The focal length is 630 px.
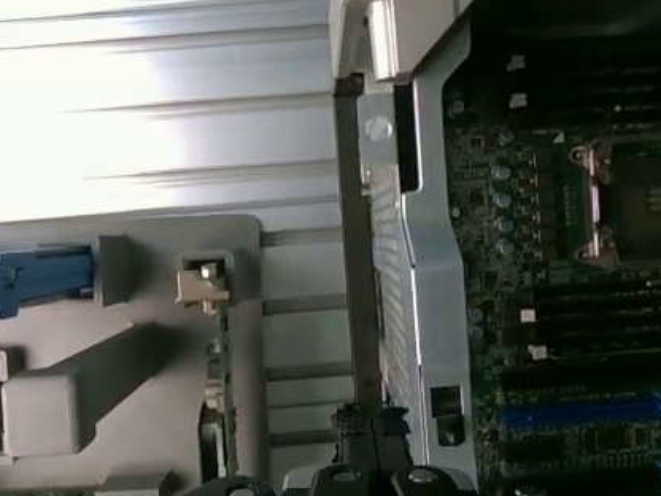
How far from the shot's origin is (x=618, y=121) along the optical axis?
347mm

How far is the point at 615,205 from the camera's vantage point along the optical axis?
0.348 metres

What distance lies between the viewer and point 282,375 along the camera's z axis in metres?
0.371

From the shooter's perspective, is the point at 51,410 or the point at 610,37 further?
the point at 610,37

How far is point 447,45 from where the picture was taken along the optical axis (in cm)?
21.3

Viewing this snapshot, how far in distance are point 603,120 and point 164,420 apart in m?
0.304

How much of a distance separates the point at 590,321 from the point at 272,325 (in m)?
0.181

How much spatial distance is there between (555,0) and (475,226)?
12.2 centimetres

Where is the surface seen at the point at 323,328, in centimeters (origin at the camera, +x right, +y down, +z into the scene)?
(-0.4, 4.7, 37.0)

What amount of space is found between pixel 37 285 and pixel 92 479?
0.159 meters

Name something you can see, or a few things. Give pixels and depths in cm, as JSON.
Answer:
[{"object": "gpu", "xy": [213, 391], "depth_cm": 29.5}]

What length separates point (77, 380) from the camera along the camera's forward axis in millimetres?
228

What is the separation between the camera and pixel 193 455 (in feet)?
1.207

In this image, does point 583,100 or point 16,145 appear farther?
point 16,145

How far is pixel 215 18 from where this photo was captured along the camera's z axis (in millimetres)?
365

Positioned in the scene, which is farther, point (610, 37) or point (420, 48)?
point (610, 37)

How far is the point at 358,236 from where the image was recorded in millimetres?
351

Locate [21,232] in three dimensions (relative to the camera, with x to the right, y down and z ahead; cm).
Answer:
(-18.1, -0.9, 36.5)
